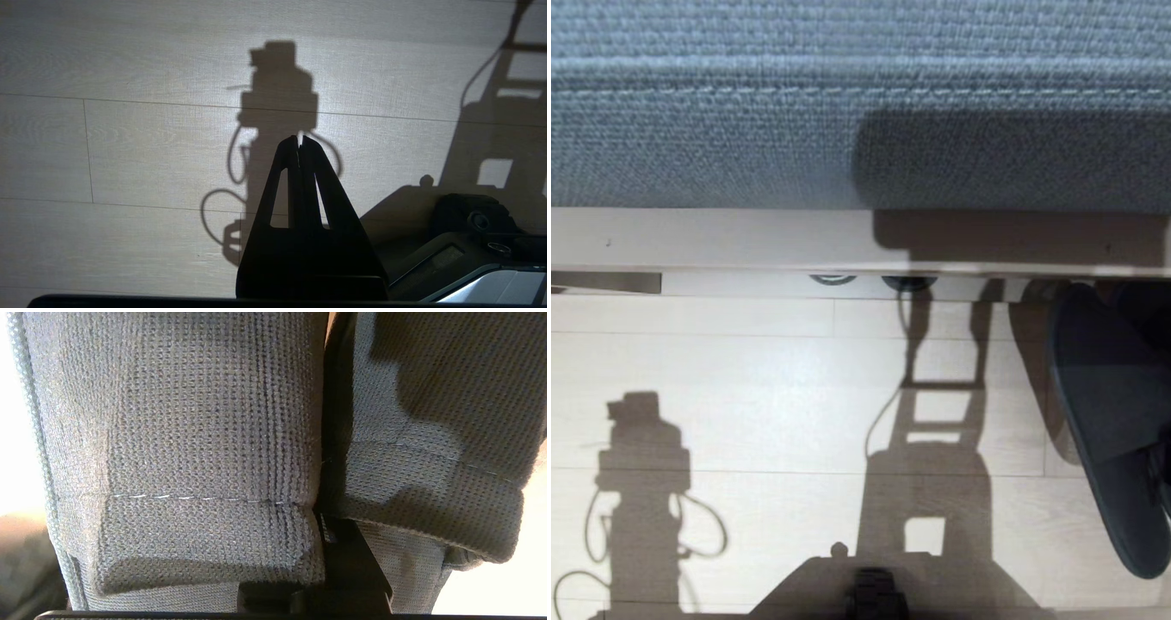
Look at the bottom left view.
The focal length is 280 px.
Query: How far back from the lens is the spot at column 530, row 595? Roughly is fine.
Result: 31 cm
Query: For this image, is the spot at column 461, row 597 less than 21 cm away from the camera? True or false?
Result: False
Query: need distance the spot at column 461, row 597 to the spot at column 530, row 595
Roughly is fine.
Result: 7 cm
